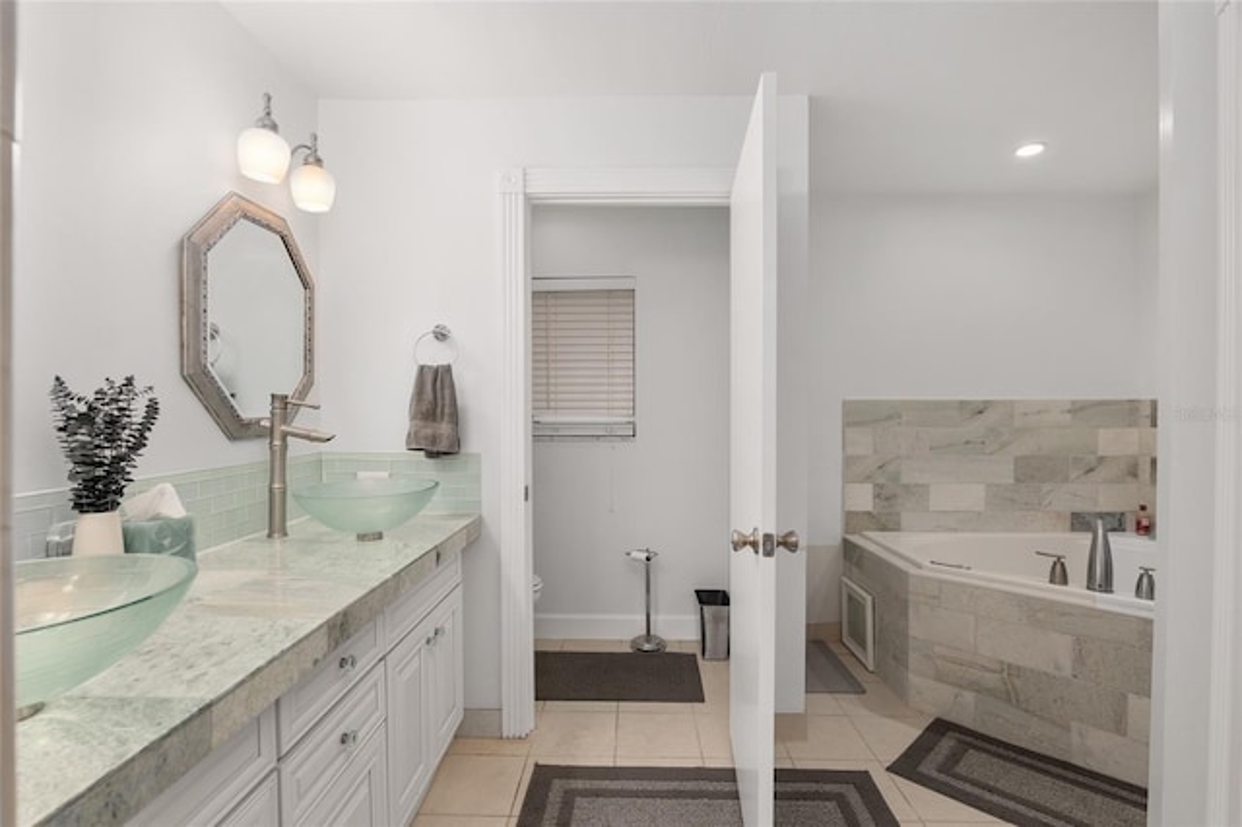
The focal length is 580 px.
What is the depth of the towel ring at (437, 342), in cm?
217.8
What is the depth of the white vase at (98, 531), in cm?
113.0
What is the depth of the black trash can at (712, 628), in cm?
284.8
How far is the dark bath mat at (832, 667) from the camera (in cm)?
269.9
